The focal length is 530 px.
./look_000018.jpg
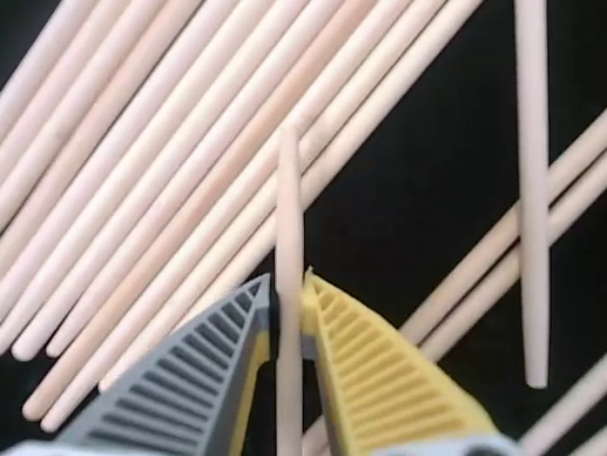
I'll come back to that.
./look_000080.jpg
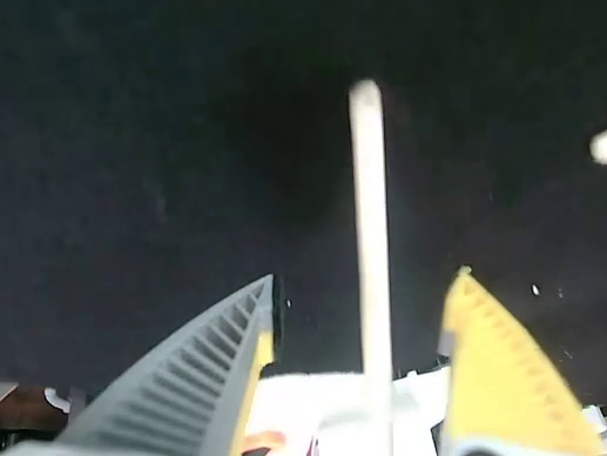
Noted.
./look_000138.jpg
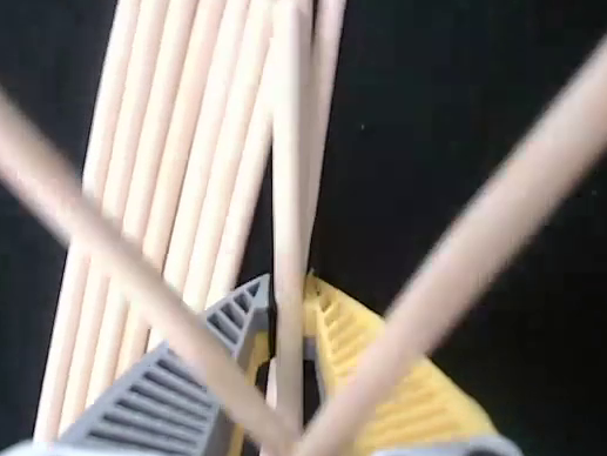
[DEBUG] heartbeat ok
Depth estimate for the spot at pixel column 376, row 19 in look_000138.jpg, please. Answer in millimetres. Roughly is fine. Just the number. 121
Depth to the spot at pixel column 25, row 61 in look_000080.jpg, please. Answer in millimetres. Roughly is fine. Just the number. 84
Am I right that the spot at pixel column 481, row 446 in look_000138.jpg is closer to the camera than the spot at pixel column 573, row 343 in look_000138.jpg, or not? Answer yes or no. Yes
